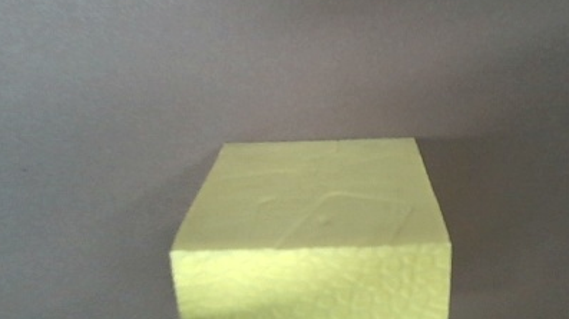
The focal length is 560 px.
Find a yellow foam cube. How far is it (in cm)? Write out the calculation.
Position in the image: (314, 292)
Endpoints: (178, 303), (448, 287)
Span in the image = sqrt((448 - 178)^2 + (303 - 287)^2) = 270 px
Actual span ≈ 5.8 cm
Distance from the camera = focal length * actual span / span in the image = 560 * 5.8 / 270 = 12.0 cm
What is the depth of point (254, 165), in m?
0.157
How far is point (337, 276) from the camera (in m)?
0.119
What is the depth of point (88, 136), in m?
0.168
